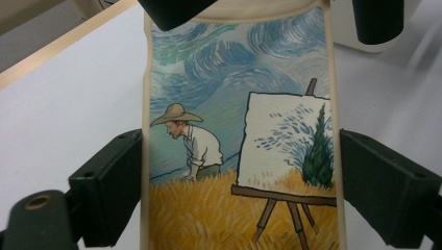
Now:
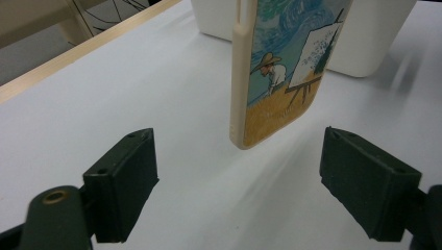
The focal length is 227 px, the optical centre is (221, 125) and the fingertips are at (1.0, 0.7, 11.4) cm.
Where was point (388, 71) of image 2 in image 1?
[407, 44]
